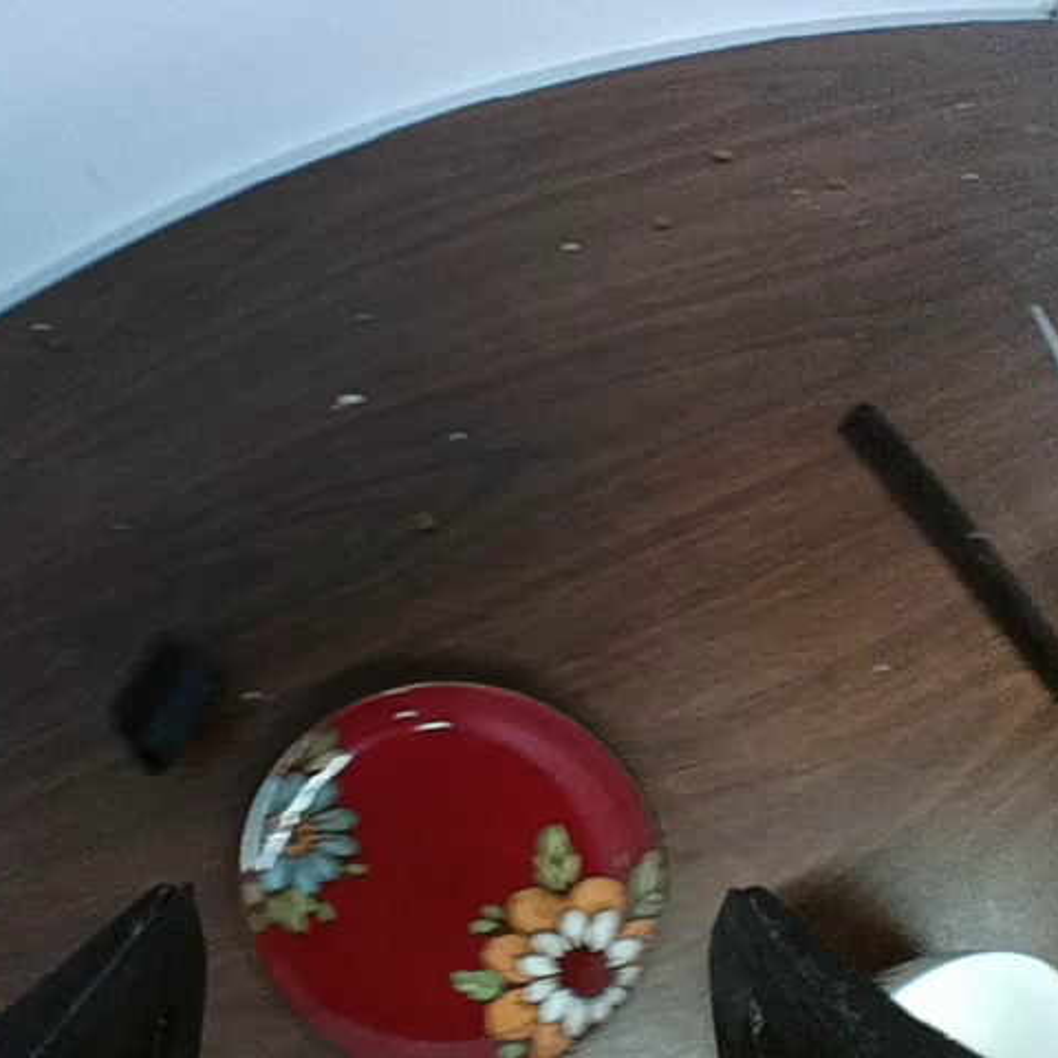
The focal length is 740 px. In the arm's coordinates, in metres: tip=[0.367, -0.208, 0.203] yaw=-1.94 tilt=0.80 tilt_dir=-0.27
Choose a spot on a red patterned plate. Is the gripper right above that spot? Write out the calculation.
Red patterned plate: pixel (455, 898)
Where the gripper would land: (511, 866)
Gap right in the image ≈ -0.021 m
Gap up in the image ≈ -0.012 m
Image right, in the arm's axes = (cos(yaw), sin(yaw)) = (cos(-1.94), sin(-1.94)) = (-0.361, -0.933)
Image up, in the arm's axes = (-sin(yaw), cos(yaw)) = (0.933, -0.361)
Move = gap right × image right + gap up × image up = -0.021 × (-0.361, -0.933) + (-0.012) × (0.933, -0.361) = (-0.004, 0.024) m
New position = tip + move = (0.367, -0.208) + (-0.004, 0.024) = (0.363, -0.184) m
Distance to move = √((-0.004)² + 0.024²) = 0.024 m
Lined up (within 0.02 m)? 0.024 ≥ 0.02, so no
